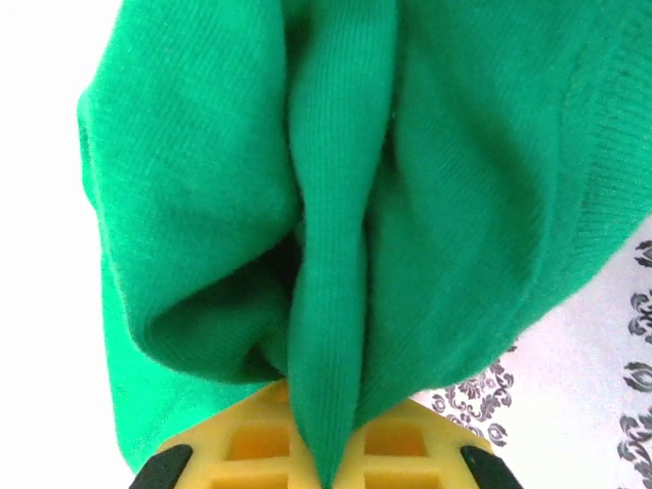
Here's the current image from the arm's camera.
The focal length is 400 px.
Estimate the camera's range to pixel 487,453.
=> 2.4in
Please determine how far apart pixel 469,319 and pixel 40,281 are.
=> 10.0in
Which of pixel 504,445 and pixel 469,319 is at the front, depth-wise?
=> Pixel 469,319
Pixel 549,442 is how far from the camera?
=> 8.5in
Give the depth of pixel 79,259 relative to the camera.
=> 9.5in
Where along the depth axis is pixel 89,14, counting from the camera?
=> 9.6in
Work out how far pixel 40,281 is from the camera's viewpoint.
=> 9.2in
